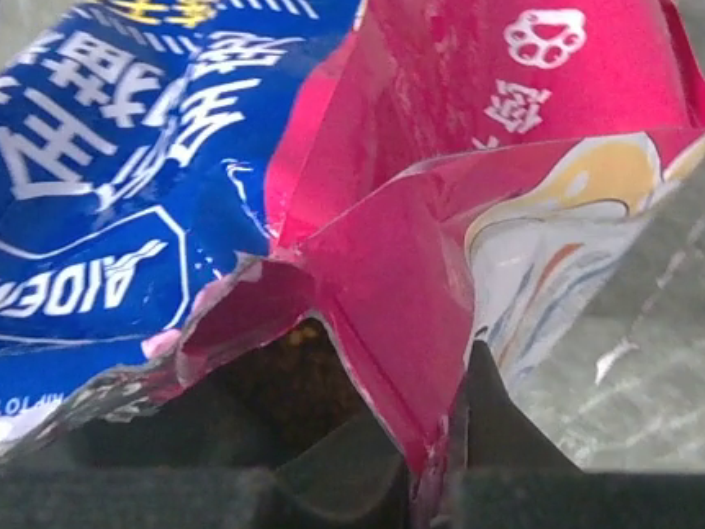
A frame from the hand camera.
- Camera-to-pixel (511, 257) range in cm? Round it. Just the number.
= 14
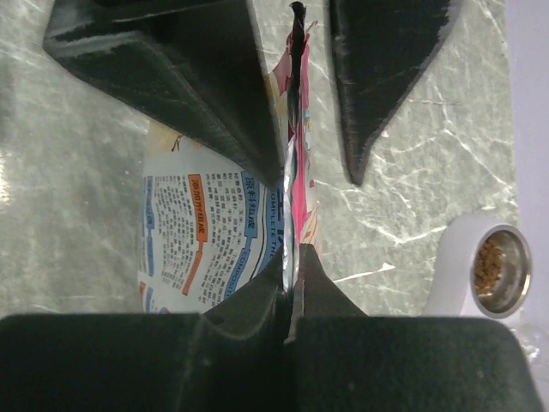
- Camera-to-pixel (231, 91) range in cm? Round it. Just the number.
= 10
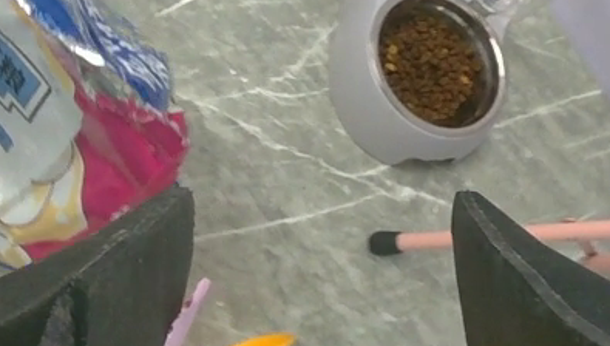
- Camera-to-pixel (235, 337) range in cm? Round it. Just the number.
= 49
